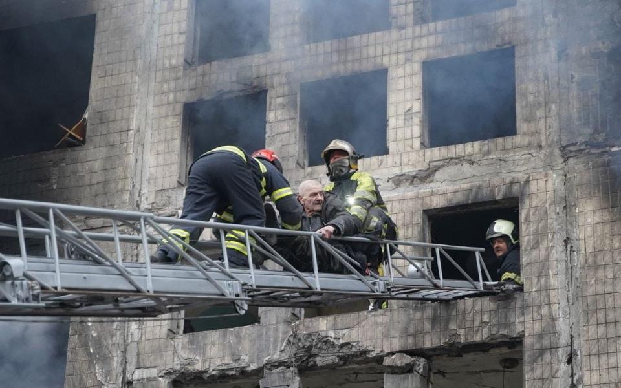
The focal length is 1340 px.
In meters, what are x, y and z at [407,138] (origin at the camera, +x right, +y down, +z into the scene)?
(1.12, -0.65, 15.47)

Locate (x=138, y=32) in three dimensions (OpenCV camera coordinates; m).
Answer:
(-2.26, -2.11, 17.50)

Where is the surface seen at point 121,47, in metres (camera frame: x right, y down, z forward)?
(-2.47, -1.92, 17.53)

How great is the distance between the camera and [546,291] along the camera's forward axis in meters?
14.0

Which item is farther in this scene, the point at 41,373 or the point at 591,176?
the point at 41,373

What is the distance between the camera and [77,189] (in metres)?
17.0

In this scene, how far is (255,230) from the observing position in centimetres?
1149

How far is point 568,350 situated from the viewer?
1373 cm

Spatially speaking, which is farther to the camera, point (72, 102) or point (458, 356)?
point (72, 102)

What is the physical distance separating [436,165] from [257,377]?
3.20 metres

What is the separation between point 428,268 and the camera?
1474 centimetres

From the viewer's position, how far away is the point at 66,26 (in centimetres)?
1916

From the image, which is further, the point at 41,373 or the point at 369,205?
the point at 41,373

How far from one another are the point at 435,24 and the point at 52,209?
6.93 m

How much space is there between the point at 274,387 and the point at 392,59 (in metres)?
4.09

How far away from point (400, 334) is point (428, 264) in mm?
878

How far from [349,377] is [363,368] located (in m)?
0.54

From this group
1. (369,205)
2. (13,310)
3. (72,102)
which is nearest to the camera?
(13,310)

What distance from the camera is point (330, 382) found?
16.0 metres

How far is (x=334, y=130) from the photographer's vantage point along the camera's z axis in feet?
57.0

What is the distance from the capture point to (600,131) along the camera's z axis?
562 inches

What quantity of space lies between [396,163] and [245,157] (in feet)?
12.7

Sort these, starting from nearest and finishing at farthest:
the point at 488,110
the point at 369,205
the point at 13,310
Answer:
the point at 13,310
the point at 369,205
the point at 488,110
